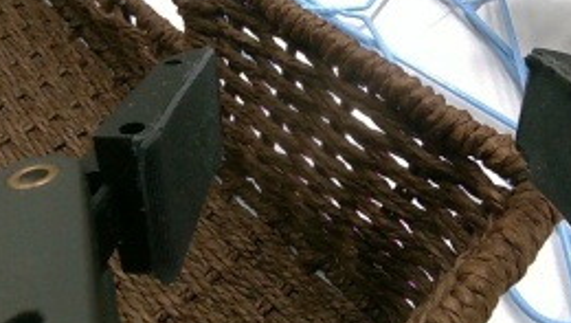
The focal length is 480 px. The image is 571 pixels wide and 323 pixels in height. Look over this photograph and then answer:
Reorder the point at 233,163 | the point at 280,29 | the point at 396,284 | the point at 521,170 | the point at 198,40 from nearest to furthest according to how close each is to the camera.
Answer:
the point at 521,170, the point at 280,29, the point at 396,284, the point at 198,40, the point at 233,163

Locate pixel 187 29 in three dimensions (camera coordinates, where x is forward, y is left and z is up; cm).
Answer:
(19.5, 3.9, 5.4)

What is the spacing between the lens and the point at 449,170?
0.125 metres

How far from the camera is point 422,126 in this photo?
0.123 meters

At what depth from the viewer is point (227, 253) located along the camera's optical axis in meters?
0.219

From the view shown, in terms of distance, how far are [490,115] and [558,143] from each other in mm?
209

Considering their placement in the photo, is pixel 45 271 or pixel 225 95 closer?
pixel 45 271

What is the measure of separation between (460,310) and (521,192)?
3.2cm

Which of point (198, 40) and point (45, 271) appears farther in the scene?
point (198, 40)

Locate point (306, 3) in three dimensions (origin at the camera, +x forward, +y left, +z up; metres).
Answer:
(0.338, -0.015, 0.115)

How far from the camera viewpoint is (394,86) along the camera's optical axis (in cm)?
12.4

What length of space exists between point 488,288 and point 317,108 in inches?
3.34

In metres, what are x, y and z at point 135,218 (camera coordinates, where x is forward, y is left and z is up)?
(0.080, 0.024, -0.009)

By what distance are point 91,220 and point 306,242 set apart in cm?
16.0

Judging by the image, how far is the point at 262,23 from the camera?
15.9 cm

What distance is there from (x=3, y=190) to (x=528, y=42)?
34.4cm

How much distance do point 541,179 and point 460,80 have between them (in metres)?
0.219

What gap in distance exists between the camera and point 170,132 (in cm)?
8.1

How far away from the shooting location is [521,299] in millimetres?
208

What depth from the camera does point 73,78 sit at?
0.912 feet

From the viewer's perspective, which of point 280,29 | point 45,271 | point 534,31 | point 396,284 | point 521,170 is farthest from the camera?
point 534,31

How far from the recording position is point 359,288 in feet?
0.669

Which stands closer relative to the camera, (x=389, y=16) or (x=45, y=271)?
(x=45, y=271)
